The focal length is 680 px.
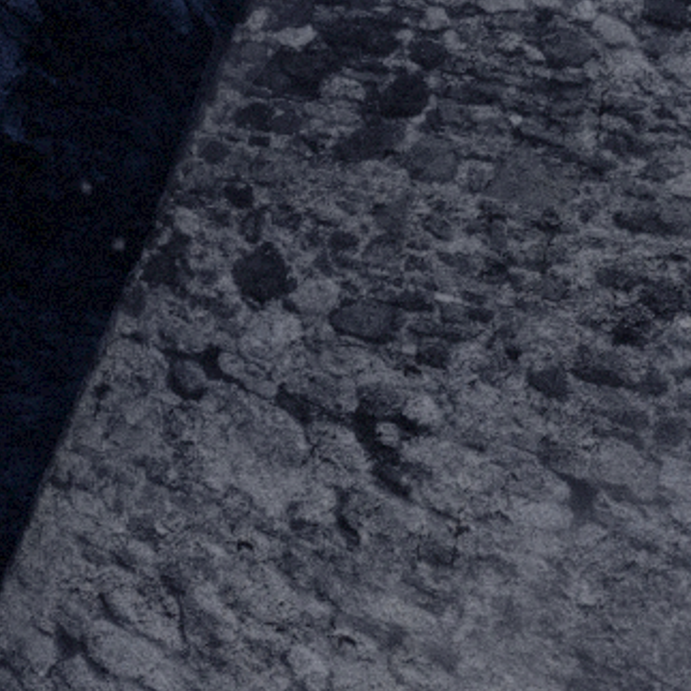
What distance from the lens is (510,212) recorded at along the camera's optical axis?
2764 mm

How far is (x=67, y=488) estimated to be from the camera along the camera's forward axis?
10.8ft

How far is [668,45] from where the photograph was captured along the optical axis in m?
2.66

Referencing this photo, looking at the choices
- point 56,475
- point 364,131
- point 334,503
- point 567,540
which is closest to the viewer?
point 567,540

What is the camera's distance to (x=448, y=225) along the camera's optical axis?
2.86m

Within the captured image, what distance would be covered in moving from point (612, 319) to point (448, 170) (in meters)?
0.96

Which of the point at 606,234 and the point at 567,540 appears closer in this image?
the point at 567,540

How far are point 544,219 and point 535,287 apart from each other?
0.29 meters

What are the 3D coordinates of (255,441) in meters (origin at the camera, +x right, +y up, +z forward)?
(-0.36, -0.41, 2.98)

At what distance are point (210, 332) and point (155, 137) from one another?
937mm

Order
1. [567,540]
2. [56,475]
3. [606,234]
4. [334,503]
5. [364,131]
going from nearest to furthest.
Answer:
[567,540]
[606,234]
[334,503]
[364,131]
[56,475]

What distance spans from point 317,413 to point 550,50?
1.83m

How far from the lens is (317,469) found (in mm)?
2844

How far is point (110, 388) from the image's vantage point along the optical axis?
3316 mm

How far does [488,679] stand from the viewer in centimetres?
242

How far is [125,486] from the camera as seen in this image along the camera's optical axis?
10.4ft

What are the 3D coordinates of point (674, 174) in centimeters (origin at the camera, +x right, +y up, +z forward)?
(129, 67, 254)

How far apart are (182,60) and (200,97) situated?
7.8 inches

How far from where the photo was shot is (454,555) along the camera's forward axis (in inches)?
101

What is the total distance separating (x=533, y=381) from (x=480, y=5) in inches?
67.4

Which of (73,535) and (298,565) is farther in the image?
(73,535)

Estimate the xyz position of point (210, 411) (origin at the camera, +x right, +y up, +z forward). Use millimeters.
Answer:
(-567, -294, 3091)

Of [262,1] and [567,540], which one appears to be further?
[262,1]
